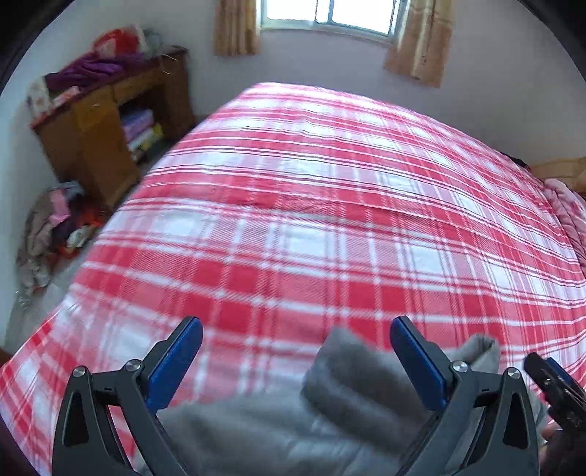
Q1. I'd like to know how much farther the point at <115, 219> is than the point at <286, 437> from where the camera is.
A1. 0.14 meters

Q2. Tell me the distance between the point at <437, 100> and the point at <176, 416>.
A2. 1.94 meters

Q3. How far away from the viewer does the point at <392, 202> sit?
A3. 0.32 meters

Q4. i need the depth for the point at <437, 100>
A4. 1.10 meters

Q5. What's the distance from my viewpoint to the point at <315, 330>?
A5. 0.20 meters

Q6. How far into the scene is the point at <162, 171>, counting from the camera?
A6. 0.34 meters

